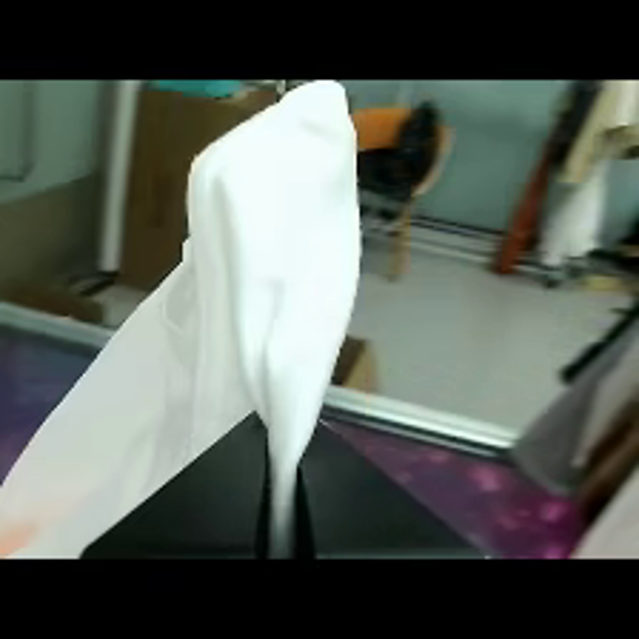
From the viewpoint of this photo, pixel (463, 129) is 3.1 m away.
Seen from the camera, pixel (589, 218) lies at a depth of 2.8 m.
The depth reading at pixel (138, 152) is 2.0 m.
